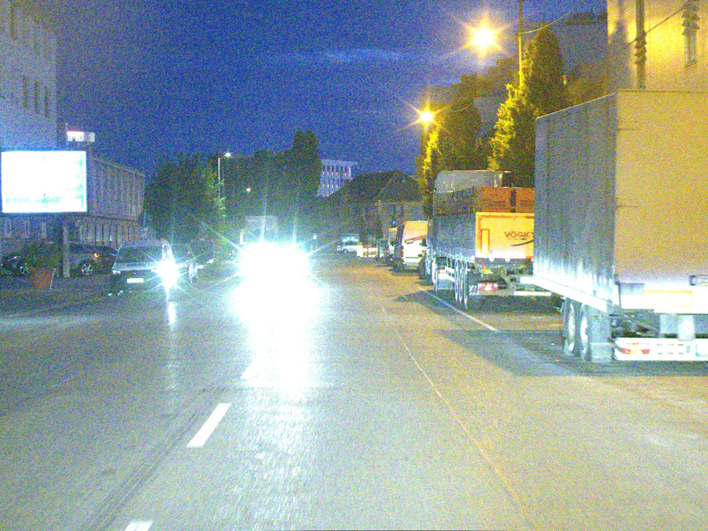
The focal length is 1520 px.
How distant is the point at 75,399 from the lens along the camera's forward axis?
15.2 m

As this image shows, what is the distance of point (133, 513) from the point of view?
330 inches

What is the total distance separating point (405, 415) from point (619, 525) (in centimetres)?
518

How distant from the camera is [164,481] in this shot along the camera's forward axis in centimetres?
954

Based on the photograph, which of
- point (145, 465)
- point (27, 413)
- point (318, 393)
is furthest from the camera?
point (318, 393)

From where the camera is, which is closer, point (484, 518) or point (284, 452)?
point (484, 518)

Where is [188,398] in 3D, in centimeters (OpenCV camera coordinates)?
(-160, 129, 1478)

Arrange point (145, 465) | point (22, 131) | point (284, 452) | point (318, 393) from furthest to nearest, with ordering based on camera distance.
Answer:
point (22, 131)
point (318, 393)
point (284, 452)
point (145, 465)

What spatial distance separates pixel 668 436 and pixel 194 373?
299 inches

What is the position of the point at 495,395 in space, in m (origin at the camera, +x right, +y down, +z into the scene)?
(1.41, 1.28, 15.09)

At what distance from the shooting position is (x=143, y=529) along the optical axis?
26.2 ft

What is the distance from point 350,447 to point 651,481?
244 centimetres

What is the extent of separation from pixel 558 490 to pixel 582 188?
11385 mm

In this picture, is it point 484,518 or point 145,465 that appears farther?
point 145,465

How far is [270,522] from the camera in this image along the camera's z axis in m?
8.21

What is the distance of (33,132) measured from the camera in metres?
71.2

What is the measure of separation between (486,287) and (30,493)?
26111 mm

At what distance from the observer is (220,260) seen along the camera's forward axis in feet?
247

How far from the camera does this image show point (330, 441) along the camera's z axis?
11.5 metres

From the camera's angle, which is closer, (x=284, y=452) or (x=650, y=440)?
(x=284, y=452)

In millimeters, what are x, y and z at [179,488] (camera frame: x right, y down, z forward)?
(-1061, 1344, 9234)

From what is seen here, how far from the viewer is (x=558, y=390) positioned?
1544 cm

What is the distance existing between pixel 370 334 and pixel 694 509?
1651 centimetres
